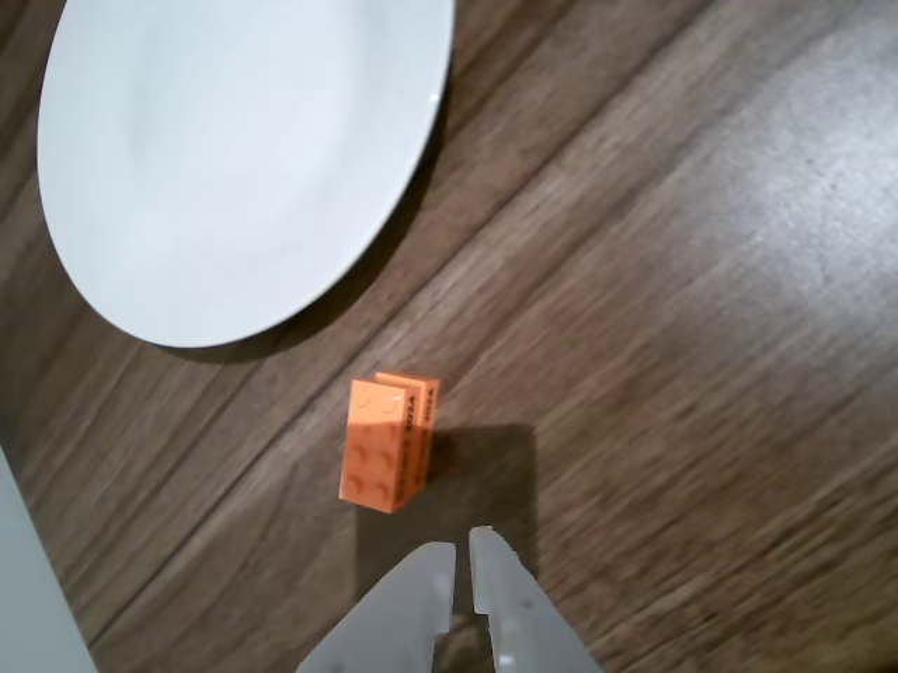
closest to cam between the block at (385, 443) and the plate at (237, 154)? The block, it seems.
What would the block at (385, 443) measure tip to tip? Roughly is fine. Roughly 0.04 m at its longest.
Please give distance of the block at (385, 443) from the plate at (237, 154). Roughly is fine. The distance is about 0.13 m.
